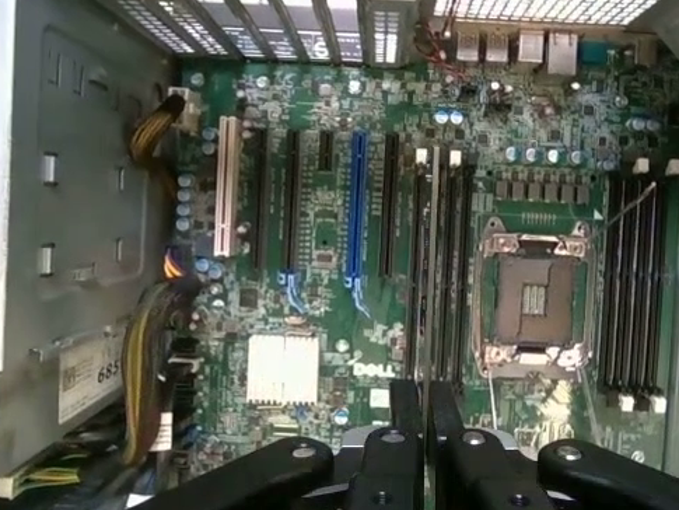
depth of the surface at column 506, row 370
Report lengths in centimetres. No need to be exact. 35 centimetres, roughly.
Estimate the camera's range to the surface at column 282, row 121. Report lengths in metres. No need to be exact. 0.35 metres from the camera.
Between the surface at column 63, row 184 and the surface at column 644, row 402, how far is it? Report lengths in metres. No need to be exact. 0.35 metres or so.
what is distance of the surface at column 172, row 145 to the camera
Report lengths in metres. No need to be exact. It's roughly 0.35 metres from the lens.
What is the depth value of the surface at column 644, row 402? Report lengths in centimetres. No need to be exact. I'd estimate 34 centimetres.
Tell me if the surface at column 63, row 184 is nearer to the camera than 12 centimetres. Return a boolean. false
